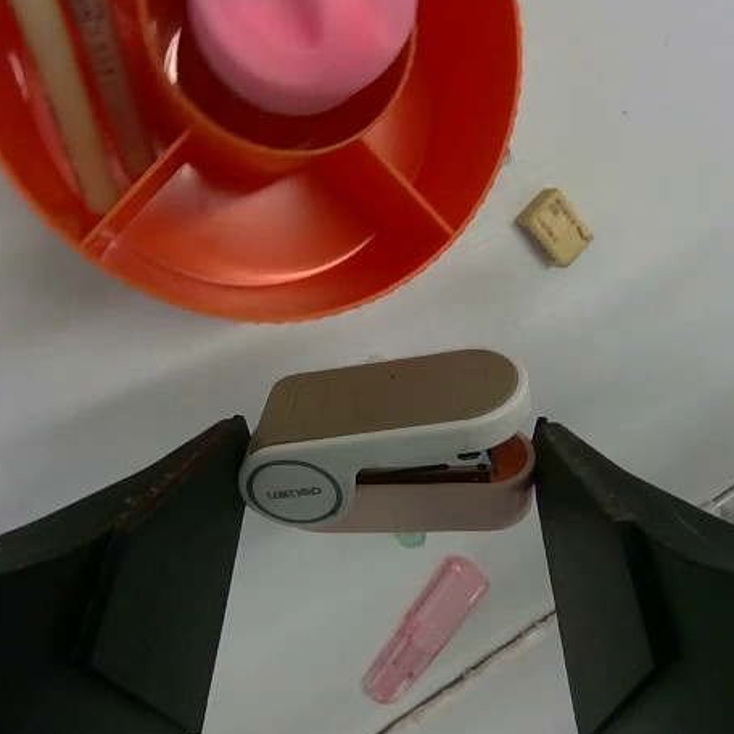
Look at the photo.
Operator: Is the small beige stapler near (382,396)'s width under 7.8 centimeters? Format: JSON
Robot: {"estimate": true}
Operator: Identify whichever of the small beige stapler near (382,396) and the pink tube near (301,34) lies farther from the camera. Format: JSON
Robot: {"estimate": "small beige stapler"}
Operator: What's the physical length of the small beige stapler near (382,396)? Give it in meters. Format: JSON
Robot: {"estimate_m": 0.059}
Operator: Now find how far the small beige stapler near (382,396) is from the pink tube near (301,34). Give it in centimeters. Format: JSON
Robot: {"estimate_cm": 7.0}
